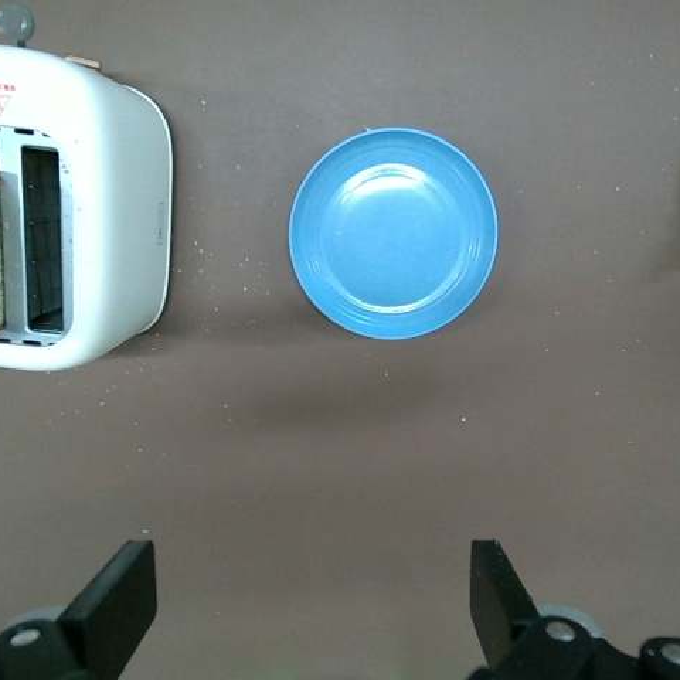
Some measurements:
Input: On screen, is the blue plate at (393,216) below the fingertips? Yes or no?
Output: no
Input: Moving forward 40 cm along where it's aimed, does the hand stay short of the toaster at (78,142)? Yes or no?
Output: no
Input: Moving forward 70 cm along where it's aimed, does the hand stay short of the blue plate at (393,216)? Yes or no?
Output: no
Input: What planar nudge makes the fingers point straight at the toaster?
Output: left by 17.1 cm, up by 18.0 cm
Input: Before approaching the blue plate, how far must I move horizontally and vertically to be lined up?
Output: right by 5.2 cm, up by 15.5 cm
